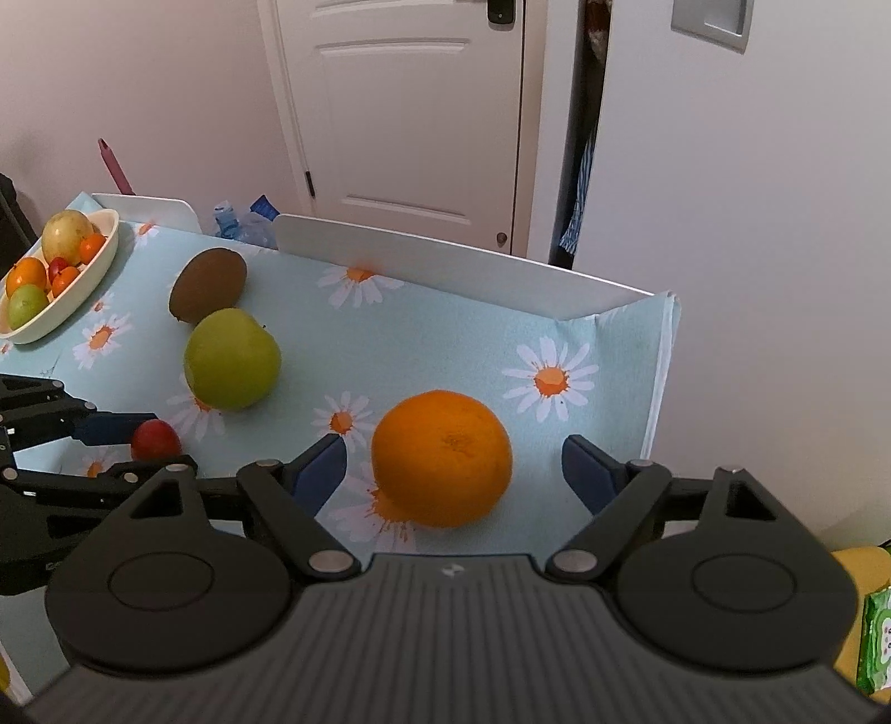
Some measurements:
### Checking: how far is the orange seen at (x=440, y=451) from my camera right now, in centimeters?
15.7 cm

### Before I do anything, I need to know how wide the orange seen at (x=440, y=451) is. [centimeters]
5.8 cm

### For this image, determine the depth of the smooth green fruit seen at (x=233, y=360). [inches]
7.4 in

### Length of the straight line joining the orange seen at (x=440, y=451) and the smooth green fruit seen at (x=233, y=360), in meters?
0.115 m

